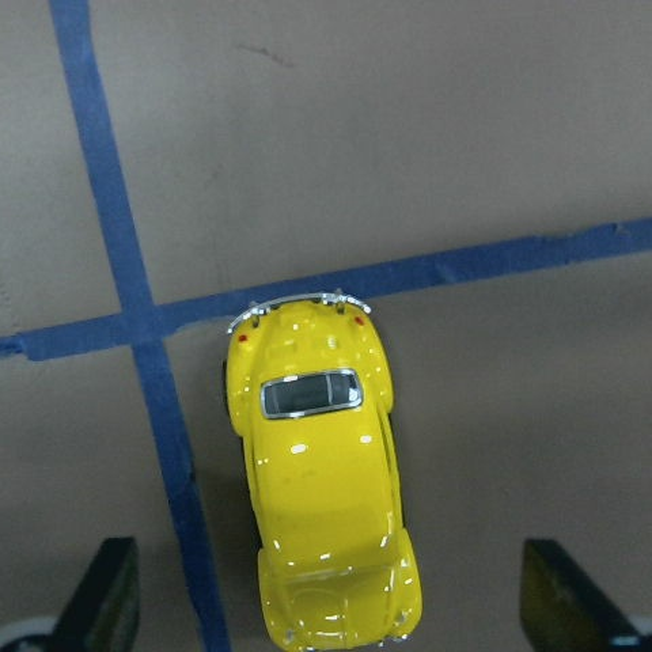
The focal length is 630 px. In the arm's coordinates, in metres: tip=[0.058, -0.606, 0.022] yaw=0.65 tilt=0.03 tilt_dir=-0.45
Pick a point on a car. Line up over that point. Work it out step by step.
Car: at (306, 367)
Where the gripper would land: (321, 539)
Offset right in the picture: about -0.003 m
Offset up in the picture: about 0.045 m
Picture right, in the arm's axes = (cos(yaw), sin(yaw)) = (cos(0.65), sin(0.65)) = (0.796, 0.605)
Picture up, in the arm's axes = (-sin(yaw), cos(yaw)) = (-0.605, 0.796)
Move = offset right * picture right + offset up * picture up = -0.003 * (0.796, 0.605) + 0.045 * (-0.605, 0.796) = (-0.030, 0.034) m
Target = tip + move = (0.058, -0.606) + (-0.030, 0.034) = (0.028, -0.572) m
Length of the move = sqrt((-0.030)^2 + 0.034^2) = 0.045 m
Lined up to begin with (within 0.02 m)? 0.045 >= 0.02, so no
